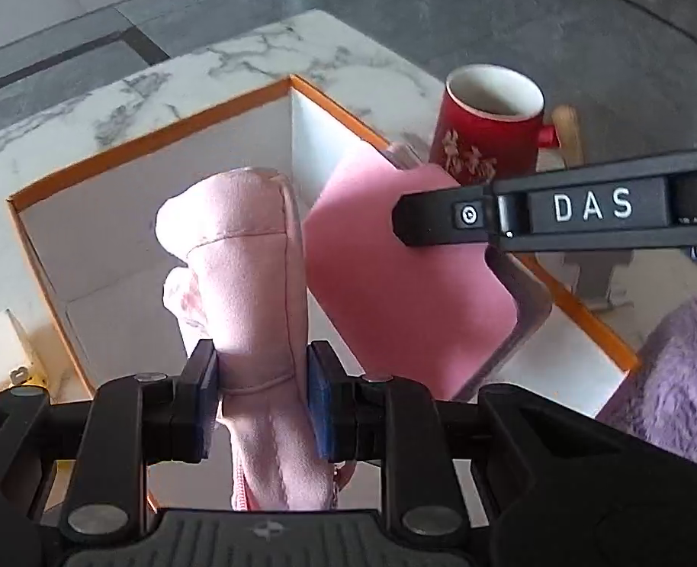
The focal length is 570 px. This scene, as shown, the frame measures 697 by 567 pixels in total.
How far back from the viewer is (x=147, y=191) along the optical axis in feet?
1.045

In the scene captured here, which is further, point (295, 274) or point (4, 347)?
point (4, 347)

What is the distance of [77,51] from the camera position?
1.233m

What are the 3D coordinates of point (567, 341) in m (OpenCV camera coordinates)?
(0.107, 0.030, 0.258)

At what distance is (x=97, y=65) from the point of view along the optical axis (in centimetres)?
120.2

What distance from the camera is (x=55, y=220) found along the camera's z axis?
0.940ft

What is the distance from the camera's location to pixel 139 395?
9.2 cm

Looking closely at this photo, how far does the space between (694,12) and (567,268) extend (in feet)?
6.746

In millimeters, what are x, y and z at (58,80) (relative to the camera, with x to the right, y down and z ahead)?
(-698, -482, 1161)

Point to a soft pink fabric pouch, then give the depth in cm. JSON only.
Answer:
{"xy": [246, 272], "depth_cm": 12.2}

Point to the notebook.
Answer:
(387, 272)

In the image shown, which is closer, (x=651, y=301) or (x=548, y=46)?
(x=651, y=301)

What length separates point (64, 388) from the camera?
32.9 cm

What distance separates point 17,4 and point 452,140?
4.565 ft

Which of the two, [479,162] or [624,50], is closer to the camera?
[479,162]

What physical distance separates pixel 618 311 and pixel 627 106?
43.04 inches

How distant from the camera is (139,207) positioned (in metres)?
0.322

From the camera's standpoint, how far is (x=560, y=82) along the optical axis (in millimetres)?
1276

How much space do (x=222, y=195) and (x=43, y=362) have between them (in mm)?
291
